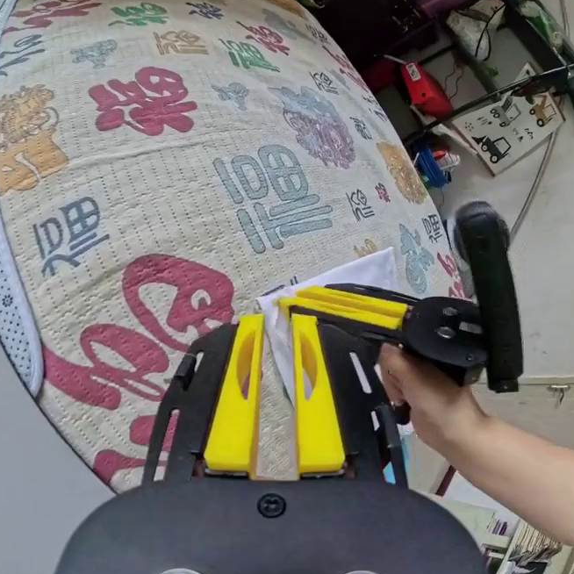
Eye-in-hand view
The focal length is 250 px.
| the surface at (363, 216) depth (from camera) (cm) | 44.4 |
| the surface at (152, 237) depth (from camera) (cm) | 22.6 |
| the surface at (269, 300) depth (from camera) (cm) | 29.0 |
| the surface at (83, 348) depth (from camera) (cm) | 17.3 |
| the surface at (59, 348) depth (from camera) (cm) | 15.7 |
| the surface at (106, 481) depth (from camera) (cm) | 15.0 |
